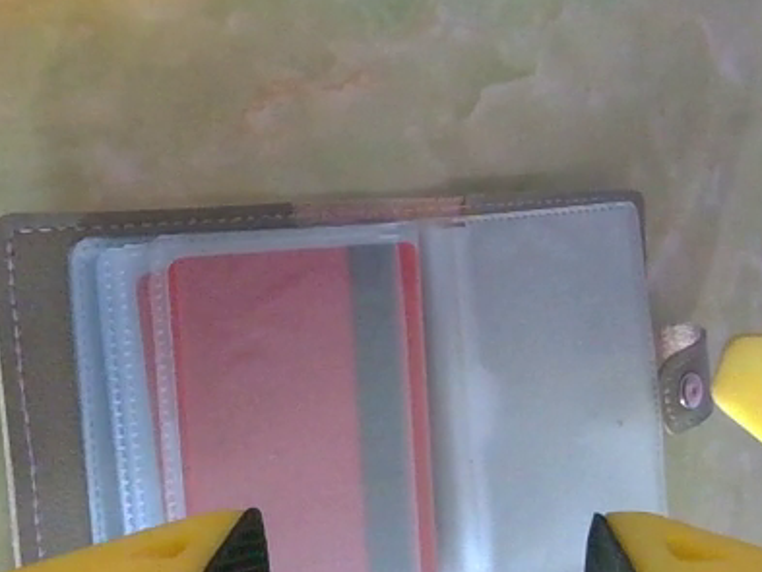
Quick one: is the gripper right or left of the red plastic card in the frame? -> Right
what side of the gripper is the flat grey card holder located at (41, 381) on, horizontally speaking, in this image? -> Left
